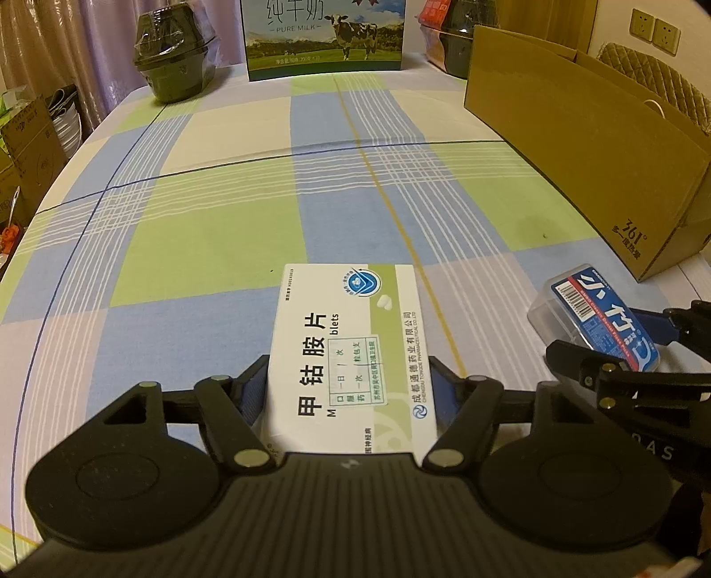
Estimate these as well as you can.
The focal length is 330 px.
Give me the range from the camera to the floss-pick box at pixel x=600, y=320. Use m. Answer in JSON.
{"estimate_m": 0.142}
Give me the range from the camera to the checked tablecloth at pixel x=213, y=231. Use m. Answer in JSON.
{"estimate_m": 0.233}
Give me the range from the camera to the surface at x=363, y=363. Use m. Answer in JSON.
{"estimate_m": 0.135}
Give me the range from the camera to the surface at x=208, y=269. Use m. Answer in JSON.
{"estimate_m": 0.209}
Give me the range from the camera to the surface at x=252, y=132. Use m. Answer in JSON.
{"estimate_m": 0.340}
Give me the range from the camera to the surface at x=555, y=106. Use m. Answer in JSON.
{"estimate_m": 0.240}
